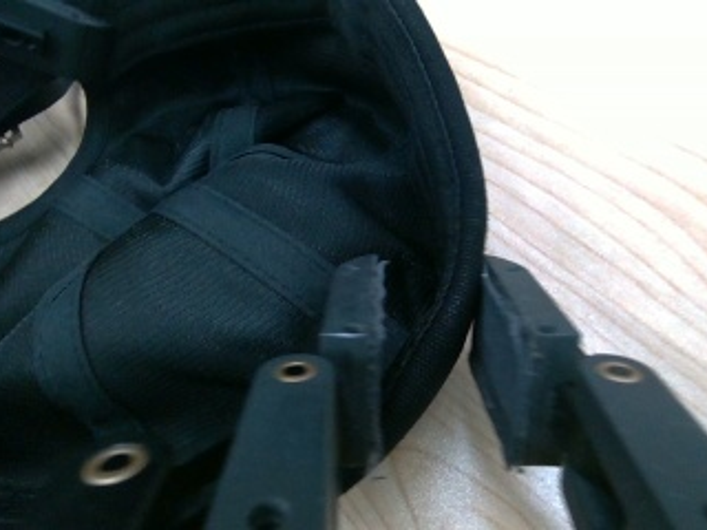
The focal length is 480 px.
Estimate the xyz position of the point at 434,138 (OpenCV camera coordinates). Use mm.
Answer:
(17, -26, 97)

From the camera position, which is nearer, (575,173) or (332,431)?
(332,431)

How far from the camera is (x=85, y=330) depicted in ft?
0.35

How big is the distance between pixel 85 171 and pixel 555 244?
172 mm

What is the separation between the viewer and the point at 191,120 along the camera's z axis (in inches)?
7.40

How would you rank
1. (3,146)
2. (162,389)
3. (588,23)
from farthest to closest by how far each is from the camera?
(3,146), (588,23), (162,389)

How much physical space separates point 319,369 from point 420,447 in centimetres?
6.1

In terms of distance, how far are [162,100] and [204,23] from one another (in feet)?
0.11

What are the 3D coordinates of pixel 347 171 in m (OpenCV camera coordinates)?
(-0.001, -0.026, 0.135)

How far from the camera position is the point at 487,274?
0.09 m

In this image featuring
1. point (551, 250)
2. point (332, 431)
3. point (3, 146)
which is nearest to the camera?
point (332, 431)

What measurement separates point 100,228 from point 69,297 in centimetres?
6.5

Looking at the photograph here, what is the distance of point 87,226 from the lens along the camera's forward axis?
0.17 metres

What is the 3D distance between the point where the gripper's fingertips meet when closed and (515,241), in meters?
0.05

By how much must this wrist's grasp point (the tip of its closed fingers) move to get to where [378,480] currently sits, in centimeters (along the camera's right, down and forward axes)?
(-1.0, 4.4, 0.6)

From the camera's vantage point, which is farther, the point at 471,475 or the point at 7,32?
the point at 7,32

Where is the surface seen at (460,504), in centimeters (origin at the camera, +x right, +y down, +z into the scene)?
(2.5, 5.6, 11.0)

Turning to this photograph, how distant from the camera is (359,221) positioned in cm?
12.5

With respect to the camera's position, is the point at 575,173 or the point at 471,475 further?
the point at 575,173

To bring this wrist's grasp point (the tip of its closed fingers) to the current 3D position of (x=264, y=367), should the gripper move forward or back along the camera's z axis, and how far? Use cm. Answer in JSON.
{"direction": "back", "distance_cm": 3.9}

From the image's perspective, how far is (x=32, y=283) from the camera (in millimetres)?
166

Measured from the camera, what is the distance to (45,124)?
225 mm

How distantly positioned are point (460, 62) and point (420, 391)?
0.488 feet

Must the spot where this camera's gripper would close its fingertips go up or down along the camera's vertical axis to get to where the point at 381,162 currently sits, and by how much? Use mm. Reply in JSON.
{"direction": "up", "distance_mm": 39}

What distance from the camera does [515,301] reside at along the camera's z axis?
0.08 metres

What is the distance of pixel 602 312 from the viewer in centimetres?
12.5

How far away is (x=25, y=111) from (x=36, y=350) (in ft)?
0.45
